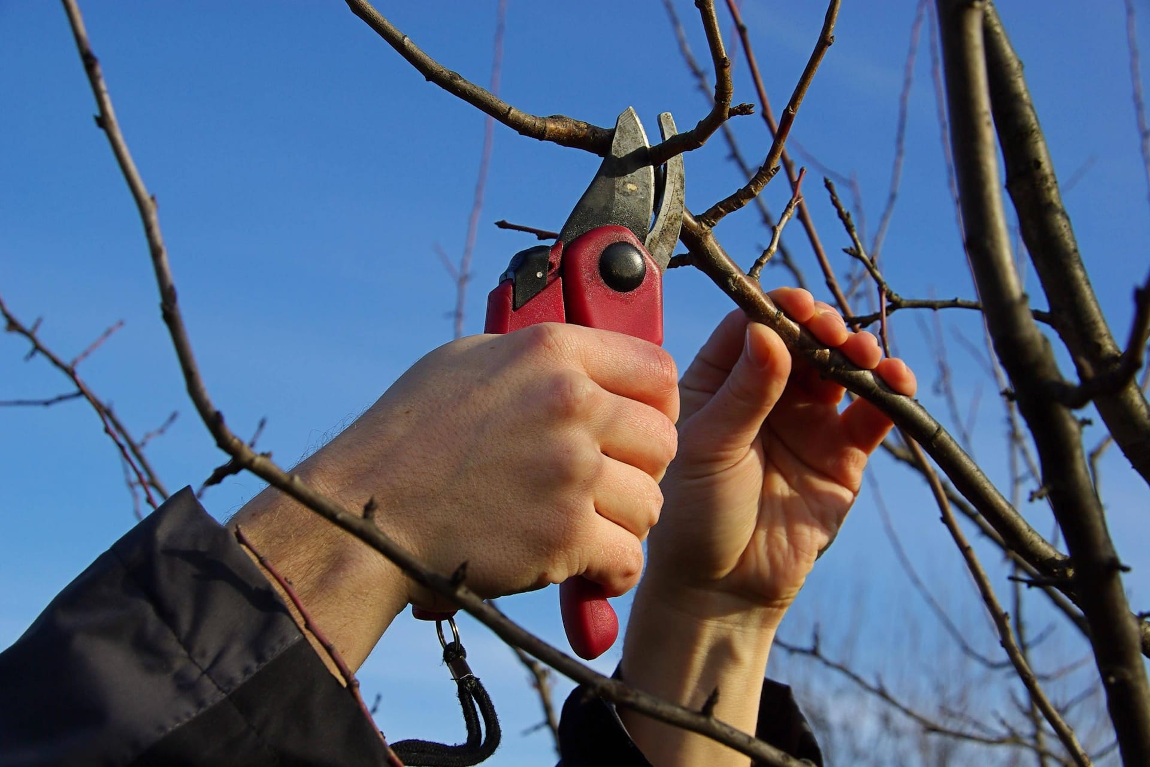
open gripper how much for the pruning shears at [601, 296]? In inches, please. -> Around 2.5 inches, I'd say.
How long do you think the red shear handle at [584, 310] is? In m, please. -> 0.166 metres, roughly.
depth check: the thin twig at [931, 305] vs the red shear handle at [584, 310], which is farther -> The thin twig is further.
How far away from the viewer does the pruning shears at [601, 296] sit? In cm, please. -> Roughly 54.6 centimetres.
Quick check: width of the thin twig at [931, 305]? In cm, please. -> My estimate is 0.4 centimetres.
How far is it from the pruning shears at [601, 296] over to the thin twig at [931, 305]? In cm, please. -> Best guess: 17.5 centimetres.
